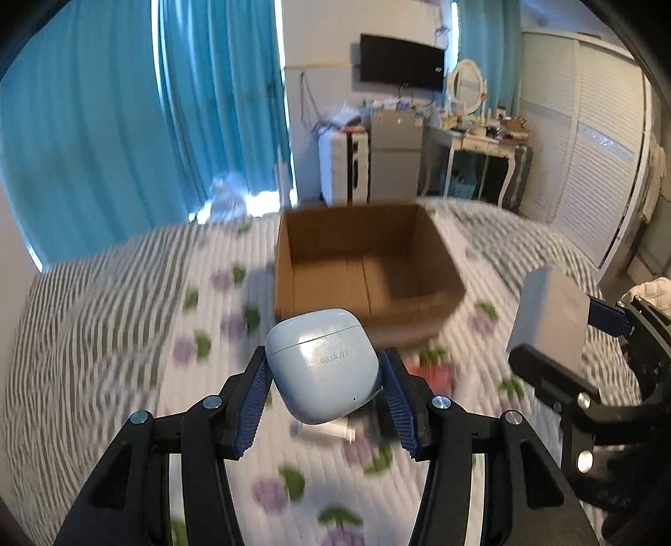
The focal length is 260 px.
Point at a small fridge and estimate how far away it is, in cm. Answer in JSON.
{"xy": [394, 156], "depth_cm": 162.3}
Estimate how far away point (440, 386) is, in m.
0.282
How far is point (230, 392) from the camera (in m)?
0.084
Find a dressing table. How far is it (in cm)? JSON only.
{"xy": [482, 143], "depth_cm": 148.9}
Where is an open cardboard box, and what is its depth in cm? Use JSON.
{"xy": [365, 269], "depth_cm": 43.6}
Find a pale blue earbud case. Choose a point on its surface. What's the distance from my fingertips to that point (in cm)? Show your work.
Where the fingertips would meet: at (325, 355), depth ≈ 13.1 cm
Pale blue earbud case: at (323, 370), depth ≈ 9.9 cm
Ahead = object depth − fingertip depth = 9.9 − 13.1 = -3.2 cm
Right of the fingertips ≈ -0.1 cm
Down from the fingertips ≈ -0.2 cm
Total distance = √(ahead² + right² + down²) = √((-3.2)² + (-0.1)² + (-0.2)²) = 3.2 cm
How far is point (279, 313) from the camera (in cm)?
26.3
